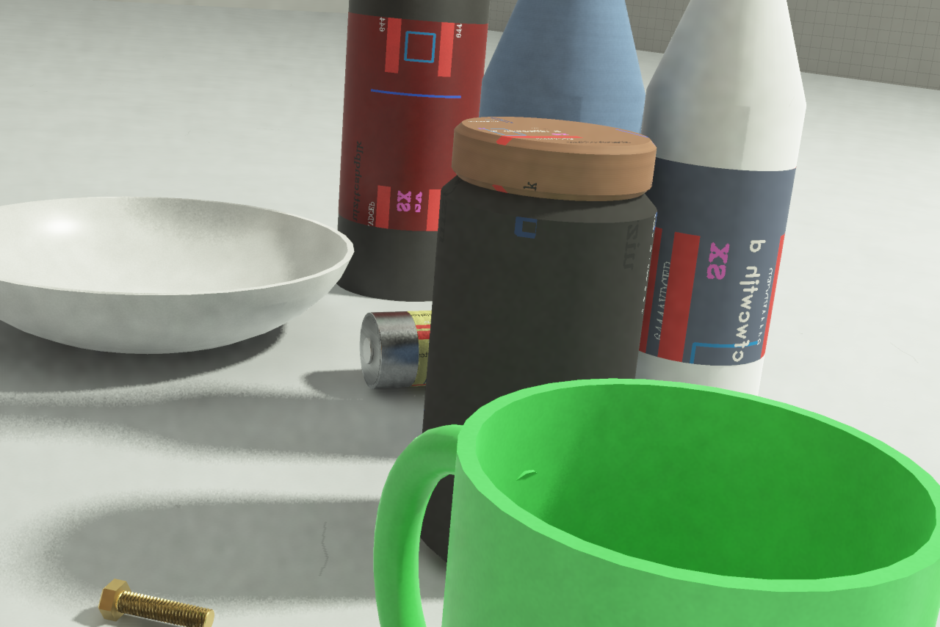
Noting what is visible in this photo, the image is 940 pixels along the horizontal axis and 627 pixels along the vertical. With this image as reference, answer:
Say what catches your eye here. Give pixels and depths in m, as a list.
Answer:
- bolt (150,607): 0.300 m

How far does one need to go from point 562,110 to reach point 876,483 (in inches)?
8.55

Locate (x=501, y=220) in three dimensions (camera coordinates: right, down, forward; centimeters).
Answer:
(0.8, -2.5, 30.3)

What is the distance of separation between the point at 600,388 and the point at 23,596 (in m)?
0.187

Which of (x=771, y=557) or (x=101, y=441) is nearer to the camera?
(x=771, y=557)

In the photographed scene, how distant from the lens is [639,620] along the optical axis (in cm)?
14.9

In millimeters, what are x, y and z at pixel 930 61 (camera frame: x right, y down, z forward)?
(1149, -630, 2809)

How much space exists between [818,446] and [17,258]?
459mm

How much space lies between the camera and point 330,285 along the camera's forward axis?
51.2 centimetres

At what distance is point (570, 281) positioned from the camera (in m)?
0.305

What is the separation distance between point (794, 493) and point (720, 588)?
0.241 feet

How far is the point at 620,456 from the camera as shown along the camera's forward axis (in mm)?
221

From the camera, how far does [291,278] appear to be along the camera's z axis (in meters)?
0.580

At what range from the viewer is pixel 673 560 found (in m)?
0.228

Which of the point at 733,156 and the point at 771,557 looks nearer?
the point at 771,557

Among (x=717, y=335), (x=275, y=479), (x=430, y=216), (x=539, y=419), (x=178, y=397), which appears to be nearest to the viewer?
(x=539, y=419)

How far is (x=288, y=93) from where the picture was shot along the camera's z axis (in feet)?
5.050

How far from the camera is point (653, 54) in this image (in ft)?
10.801
